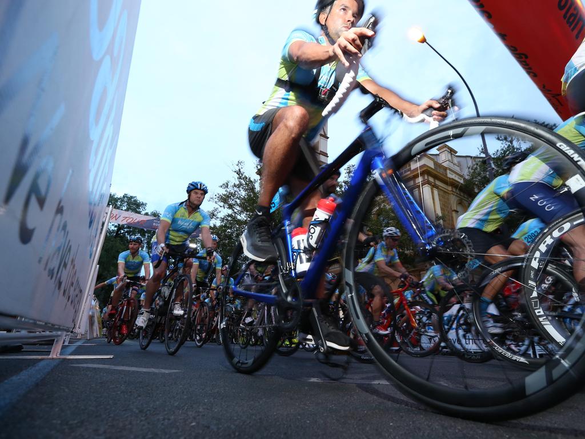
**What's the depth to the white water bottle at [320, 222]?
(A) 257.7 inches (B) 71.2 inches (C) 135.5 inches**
B

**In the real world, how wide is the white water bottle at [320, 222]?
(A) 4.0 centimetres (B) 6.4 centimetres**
B

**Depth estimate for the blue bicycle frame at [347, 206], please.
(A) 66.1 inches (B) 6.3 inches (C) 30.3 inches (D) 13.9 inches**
A

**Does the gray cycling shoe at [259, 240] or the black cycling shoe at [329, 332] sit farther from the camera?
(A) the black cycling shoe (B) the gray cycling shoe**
B

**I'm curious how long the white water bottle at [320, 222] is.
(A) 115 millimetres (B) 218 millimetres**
B

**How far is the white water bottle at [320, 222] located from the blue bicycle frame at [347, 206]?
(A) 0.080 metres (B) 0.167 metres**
B

